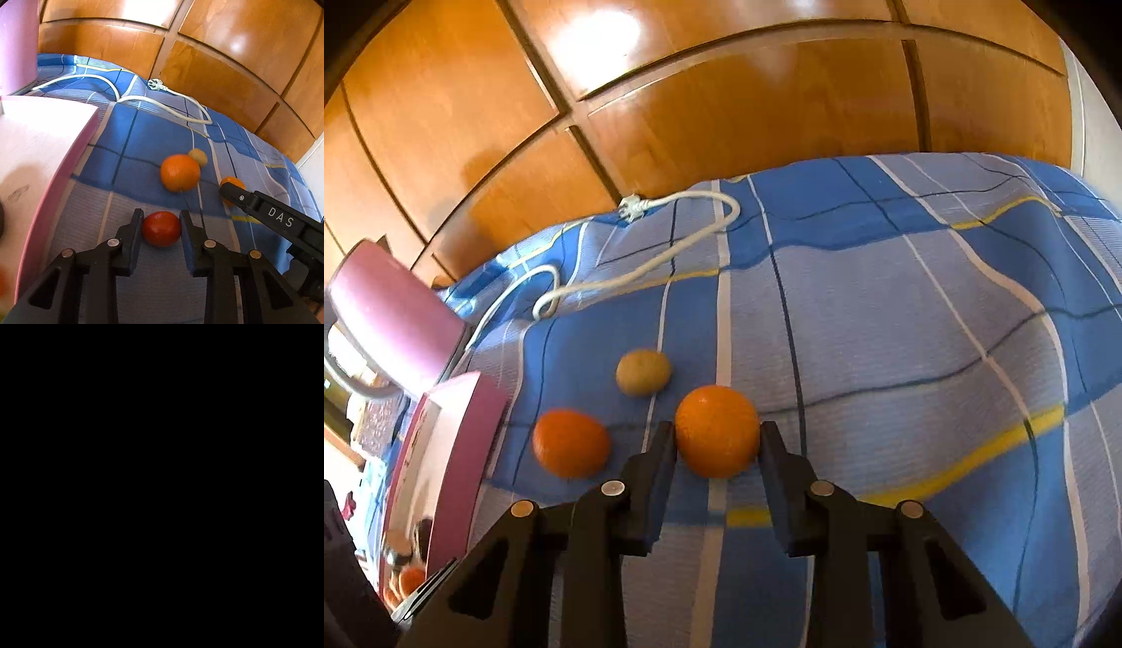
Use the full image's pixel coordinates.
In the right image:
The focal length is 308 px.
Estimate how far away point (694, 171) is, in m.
0.31
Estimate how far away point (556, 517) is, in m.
0.07
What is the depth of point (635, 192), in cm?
33.1
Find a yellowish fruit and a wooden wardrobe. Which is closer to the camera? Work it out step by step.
Yellowish fruit: at (644, 372), depth: about 15.5 cm
Wooden wardrobe: at (673, 100), depth: about 24.3 cm
Depths: 15.5 < 24.3
Closer: yellowish fruit
